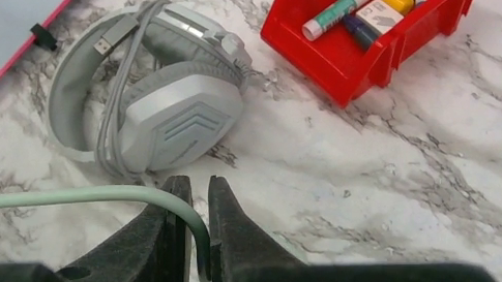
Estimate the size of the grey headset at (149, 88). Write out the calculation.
Actual size ≈ 16.2 cm
Opposite edges: (108, 172), (190, 9)
Apparent size = √((190 - 108)² + (172 - 9)²) = 182 px
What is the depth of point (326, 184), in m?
0.400
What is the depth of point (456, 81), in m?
0.421
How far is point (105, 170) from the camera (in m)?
0.398
